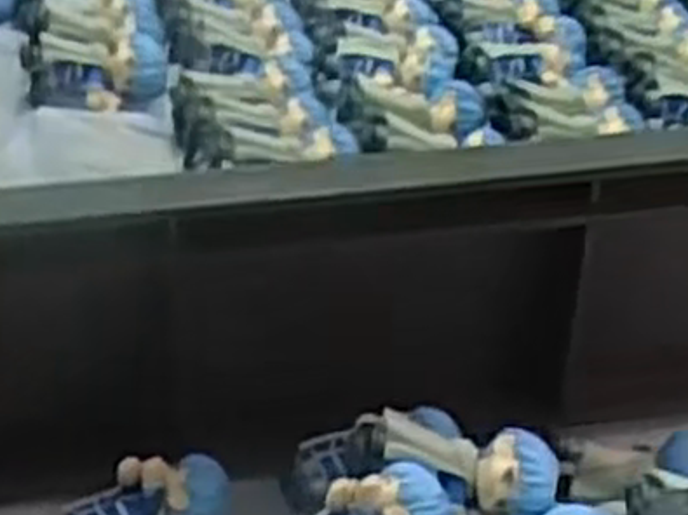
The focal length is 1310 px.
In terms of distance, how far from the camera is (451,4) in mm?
644

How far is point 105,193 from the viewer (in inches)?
15.24

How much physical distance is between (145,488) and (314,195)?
109mm

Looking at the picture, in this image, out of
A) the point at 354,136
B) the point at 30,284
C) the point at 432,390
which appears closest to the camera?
the point at 30,284

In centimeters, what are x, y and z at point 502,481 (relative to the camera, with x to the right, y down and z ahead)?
(4.8, 6.8, 39.4)

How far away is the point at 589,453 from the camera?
0.439m

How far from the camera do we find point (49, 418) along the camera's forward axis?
1.395 feet

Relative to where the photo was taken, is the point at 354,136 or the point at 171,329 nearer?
the point at 171,329

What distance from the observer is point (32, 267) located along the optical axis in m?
0.391

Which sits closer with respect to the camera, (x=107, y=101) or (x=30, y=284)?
(x=30, y=284)

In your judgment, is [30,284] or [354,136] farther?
[354,136]

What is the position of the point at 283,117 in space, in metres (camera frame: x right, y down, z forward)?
(-0.025, -0.058, 0.551)

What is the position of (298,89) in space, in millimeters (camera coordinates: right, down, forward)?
(-20, -73, 575)

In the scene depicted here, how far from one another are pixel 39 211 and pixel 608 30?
0.337 meters

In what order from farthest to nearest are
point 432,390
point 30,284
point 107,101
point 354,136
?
point 107,101, point 354,136, point 432,390, point 30,284

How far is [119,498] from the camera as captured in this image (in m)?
0.419

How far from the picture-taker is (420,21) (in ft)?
2.049

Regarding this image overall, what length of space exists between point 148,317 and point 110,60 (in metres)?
0.219

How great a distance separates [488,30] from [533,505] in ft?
0.962

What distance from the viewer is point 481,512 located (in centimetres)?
39.8

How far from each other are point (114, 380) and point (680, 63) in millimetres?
321

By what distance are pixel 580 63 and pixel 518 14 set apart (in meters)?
0.054

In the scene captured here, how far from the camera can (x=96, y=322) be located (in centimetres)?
40.7
